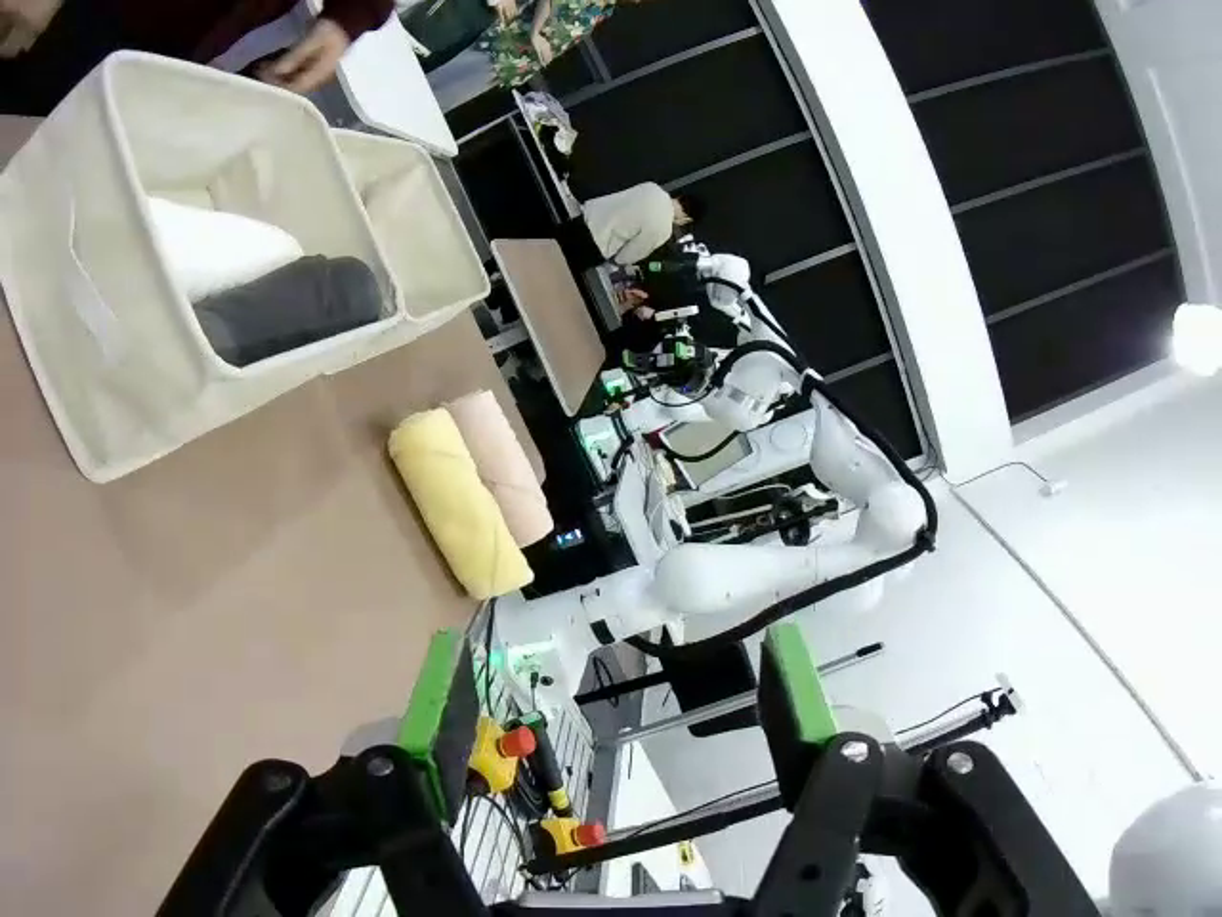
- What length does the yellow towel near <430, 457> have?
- About 0.213 metres, I think.
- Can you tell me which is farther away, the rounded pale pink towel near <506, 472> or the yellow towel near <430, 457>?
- My answer is the rounded pale pink towel.
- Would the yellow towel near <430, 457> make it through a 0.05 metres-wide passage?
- No.
